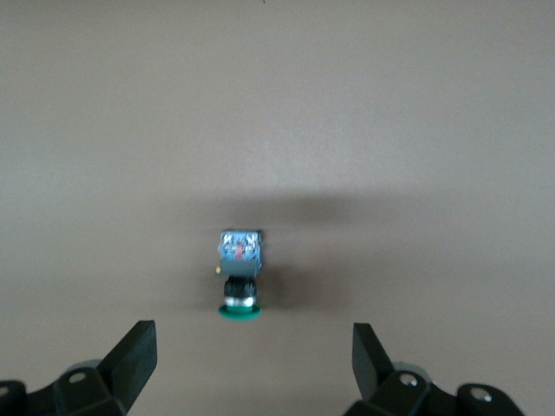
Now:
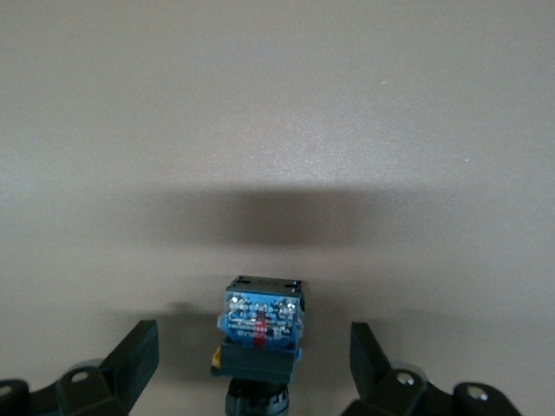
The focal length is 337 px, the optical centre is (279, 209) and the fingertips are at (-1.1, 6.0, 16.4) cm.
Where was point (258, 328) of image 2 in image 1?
[238, 250]
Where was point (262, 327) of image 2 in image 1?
[239, 249]
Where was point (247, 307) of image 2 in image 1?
[232, 240]
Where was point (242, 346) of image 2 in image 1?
[231, 259]
